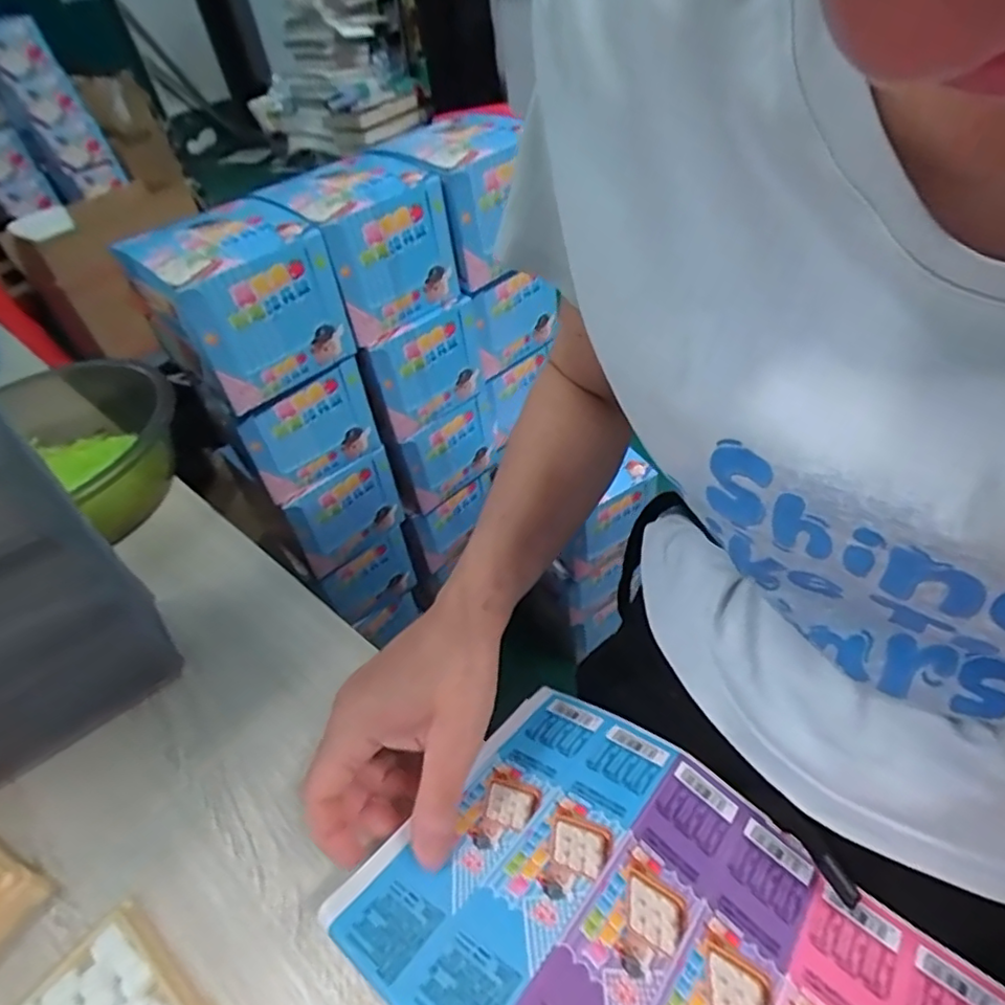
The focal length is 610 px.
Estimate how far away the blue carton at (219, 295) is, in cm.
60.2
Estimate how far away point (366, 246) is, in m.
0.609
